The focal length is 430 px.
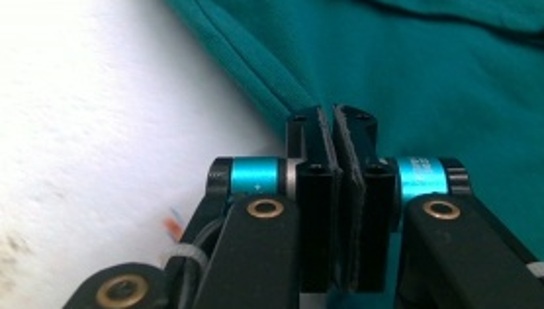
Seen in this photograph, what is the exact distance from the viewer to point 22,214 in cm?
11.0

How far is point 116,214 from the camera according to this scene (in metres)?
0.11

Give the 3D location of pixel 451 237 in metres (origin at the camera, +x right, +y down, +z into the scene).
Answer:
(0.029, 0.013, 0.067)

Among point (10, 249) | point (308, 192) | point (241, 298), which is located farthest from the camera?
point (10, 249)

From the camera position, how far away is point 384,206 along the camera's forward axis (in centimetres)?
8.0

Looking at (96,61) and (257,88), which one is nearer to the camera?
(257,88)

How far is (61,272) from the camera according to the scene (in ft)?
0.34

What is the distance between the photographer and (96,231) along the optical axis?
110mm

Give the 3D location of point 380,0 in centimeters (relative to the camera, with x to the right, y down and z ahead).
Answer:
(3.8, -5.4, 14.5)

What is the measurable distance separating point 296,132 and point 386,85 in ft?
0.14

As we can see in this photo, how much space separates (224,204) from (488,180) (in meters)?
0.07

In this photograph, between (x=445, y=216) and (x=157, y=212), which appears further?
(x=157, y=212)

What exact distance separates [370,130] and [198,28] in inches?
2.55

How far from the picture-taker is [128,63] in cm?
13.4

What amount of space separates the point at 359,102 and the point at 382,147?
0.61 inches

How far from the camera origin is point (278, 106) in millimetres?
108

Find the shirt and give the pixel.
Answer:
(482, 51)

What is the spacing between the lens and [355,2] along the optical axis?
146 millimetres
